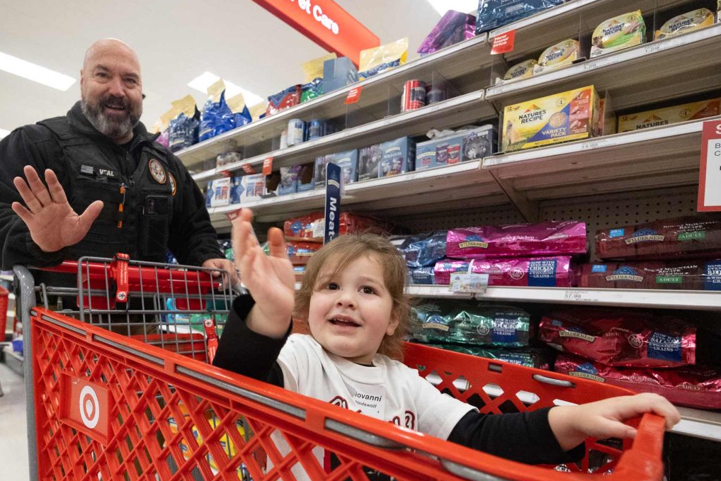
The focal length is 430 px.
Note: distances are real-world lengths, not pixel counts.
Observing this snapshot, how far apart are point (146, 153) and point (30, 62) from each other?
5551 millimetres

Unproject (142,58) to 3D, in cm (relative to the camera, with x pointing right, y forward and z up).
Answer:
(-271, 519, 225)

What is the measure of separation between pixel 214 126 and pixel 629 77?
2.74 metres

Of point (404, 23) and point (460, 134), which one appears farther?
point (404, 23)

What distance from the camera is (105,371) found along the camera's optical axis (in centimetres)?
70

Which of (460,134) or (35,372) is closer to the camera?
(35,372)

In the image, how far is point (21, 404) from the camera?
297 cm

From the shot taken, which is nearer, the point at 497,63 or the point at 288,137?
the point at 497,63

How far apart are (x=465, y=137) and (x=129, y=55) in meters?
1.44

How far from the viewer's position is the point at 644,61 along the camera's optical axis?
5.06 ft

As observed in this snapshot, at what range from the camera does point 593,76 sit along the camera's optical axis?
1683 mm

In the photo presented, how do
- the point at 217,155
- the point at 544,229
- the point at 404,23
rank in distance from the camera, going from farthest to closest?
the point at 404,23 > the point at 217,155 > the point at 544,229

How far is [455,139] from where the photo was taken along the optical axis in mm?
1931

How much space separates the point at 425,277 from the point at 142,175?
1249 mm

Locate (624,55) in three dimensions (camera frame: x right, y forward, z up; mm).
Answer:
(884, 1498, 621)

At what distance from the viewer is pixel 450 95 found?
7.45 feet

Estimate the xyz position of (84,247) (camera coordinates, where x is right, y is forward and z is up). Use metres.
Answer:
(-0.89, 1.34, -0.02)

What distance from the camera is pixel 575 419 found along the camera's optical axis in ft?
2.44

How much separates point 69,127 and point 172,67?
4635 millimetres

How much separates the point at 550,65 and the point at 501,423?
4.75ft

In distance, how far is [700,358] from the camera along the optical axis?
159 cm

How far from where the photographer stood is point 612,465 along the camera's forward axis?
2.88ft

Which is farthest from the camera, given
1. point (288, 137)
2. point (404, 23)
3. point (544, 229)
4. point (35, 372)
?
point (404, 23)
